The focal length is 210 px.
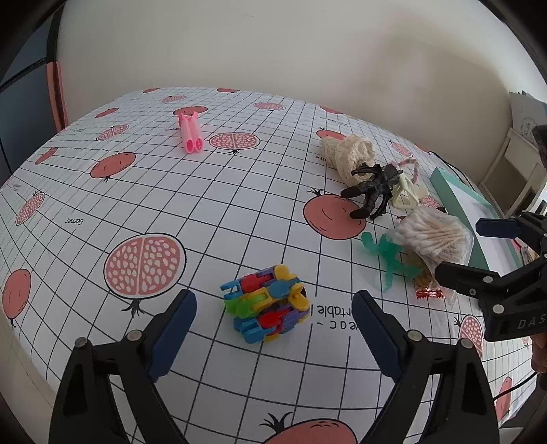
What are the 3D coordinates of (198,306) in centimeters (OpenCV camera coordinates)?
(-4.9, 4.7, 12.7)

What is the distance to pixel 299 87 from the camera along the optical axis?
495mm

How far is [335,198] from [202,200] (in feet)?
0.455

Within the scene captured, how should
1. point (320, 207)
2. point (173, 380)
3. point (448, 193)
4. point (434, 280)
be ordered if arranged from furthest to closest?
1. point (448, 193)
2. point (320, 207)
3. point (434, 280)
4. point (173, 380)

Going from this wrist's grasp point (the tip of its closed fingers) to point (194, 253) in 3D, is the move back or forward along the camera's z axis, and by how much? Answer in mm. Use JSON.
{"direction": "forward", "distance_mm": 21}

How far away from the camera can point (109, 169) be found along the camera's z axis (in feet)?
0.667

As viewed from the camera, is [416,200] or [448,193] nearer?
[416,200]

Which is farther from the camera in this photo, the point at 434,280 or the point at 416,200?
the point at 416,200

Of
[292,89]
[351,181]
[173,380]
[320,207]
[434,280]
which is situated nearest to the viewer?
[173,380]

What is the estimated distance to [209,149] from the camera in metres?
0.251

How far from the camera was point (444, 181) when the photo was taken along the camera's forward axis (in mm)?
275

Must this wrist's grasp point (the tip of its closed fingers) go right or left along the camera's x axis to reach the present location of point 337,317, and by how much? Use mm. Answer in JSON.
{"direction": "right", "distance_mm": 46}

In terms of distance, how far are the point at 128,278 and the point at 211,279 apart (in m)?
0.066

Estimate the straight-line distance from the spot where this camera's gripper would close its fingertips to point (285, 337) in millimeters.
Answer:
32

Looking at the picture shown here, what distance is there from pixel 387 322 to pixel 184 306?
0.307 feet

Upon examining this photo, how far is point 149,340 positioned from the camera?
6.4 centimetres

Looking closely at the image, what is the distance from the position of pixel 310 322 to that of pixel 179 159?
0.228m

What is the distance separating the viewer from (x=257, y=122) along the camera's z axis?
335mm

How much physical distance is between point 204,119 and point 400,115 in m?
0.549

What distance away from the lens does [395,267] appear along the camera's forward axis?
0.165 metres

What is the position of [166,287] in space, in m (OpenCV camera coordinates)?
(-0.074, 0.037, 0.130)

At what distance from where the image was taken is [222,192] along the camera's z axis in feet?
0.653

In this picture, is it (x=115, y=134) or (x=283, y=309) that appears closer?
(x=283, y=309)

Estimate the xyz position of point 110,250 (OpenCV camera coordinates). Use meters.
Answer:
(-0.136, 0.013, 0.138)

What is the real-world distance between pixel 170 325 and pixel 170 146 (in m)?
0.256

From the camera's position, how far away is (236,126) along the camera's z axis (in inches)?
12.20

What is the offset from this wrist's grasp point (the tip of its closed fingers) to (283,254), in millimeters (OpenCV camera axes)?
(9, -20, 33)
